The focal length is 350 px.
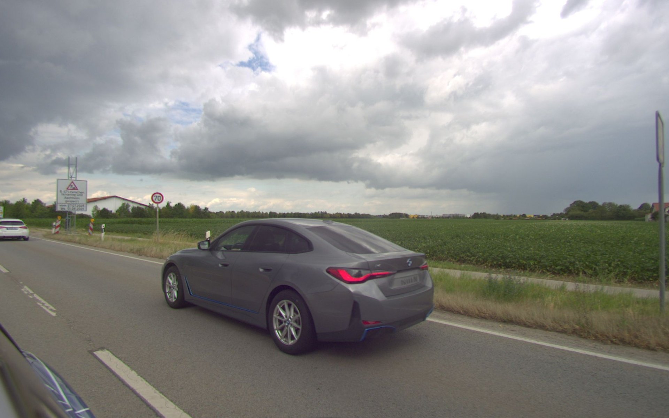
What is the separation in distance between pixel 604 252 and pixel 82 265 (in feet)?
57.4

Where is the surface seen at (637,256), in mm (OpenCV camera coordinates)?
(9242, 1431, 10417)

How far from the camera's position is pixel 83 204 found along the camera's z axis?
93.1 ft

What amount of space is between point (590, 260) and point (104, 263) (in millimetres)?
15702

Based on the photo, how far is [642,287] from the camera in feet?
29.9

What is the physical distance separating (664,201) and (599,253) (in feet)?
28.2

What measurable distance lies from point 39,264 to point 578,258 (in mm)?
17420

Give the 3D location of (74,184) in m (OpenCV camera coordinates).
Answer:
(-20.55, -1.86, 27.97)

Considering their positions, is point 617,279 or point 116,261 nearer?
point 617,279

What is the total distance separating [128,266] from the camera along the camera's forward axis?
36.0ft

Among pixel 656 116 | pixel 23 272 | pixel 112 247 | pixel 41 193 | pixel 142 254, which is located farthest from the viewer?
pixel 41 193

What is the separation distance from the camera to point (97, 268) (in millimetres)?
10467

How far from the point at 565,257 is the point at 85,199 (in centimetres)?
3267

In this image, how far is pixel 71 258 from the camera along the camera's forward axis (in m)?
13.0

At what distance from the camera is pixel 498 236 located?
22961 millimetres

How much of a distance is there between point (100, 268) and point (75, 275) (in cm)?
131

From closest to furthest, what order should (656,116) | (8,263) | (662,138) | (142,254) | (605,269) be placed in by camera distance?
(656,116), (662,138), (605,269), (8,263), (142,254)

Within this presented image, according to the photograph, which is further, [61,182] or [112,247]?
[61,182]

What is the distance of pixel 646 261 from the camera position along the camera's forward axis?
9981mm

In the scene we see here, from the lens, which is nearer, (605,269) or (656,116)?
(656,116)

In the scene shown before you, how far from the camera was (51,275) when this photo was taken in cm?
901

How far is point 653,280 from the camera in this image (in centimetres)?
968

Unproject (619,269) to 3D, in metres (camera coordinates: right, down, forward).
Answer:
(8.70, 1.81, 10.43)
